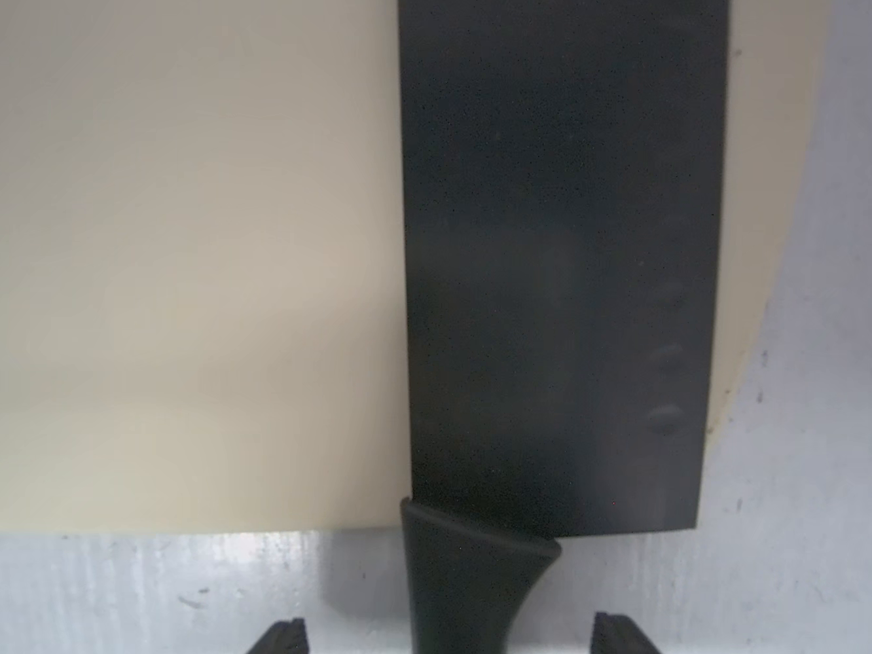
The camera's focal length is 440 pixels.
<question>Relative to the gripper, where exactly is the knife at (561, 246): left/right, above/below, ahead/behind? Answer in a sentence.</question>
<answer>Move 2.9 centimeters right, 6.9 centimeters up and 3.2 centimeters forward.</answer>
